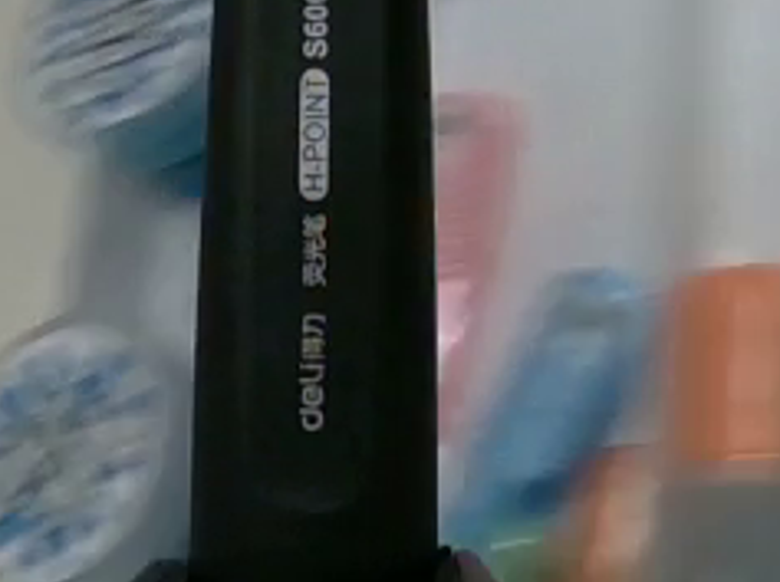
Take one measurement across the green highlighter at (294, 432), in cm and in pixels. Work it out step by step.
Real size ≈ 2.6 cm
Opposite edges: (195, 432), (436, 432)
Size in pixels = 436 - 195 = 241 px
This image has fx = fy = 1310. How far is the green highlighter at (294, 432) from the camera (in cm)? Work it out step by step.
Distance = focal length * real size / size in pixels = 1310 * 2.6 / 241 = 14.1 cm
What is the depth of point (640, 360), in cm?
27.3
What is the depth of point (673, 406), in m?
0.259
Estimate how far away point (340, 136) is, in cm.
15.1
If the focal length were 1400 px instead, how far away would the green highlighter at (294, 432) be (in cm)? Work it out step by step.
Distance = focal length * real size / size in pixels = 1400 * 2.6 / 241 = 15.1 cm
